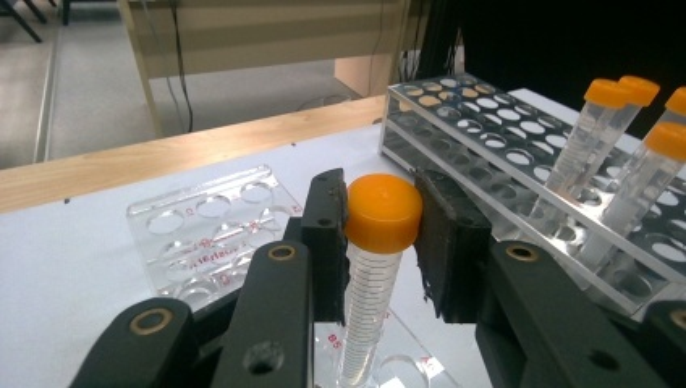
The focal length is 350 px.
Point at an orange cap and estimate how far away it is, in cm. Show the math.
Pixel: (384, 199)
Endpoints: (350, 211), (419, 216)
Apparent span = sqrt((419 - 350)^2 + (216 - 211)^2) = 69 px
Real span ≈ 1.8 cm
Depth = focal length * real span / apparent span = 350 * 1.8 / 69 = 9.1 cm
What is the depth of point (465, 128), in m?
0.27
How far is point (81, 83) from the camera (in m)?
2.10
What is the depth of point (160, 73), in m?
1.33
